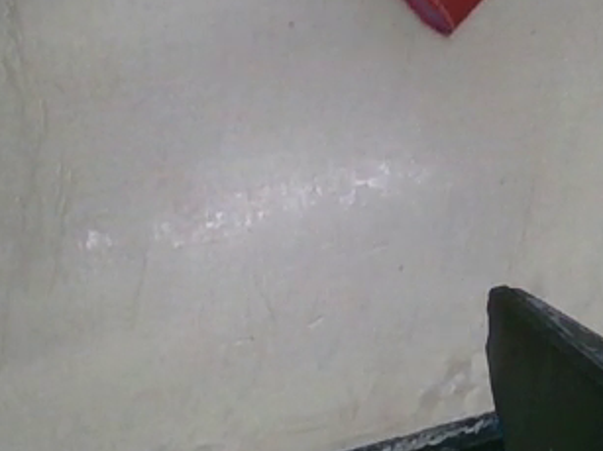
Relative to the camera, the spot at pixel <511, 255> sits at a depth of 37.4 centimetres.
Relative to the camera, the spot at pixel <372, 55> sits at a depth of 32.3 centimetres.
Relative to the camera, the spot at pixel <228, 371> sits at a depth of 34.3 centimetres.
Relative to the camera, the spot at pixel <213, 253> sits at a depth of 32.5 centimetres.
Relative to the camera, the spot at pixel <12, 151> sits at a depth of 28.8 centimetres.
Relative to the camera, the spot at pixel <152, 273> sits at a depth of 31.9 centimetres.
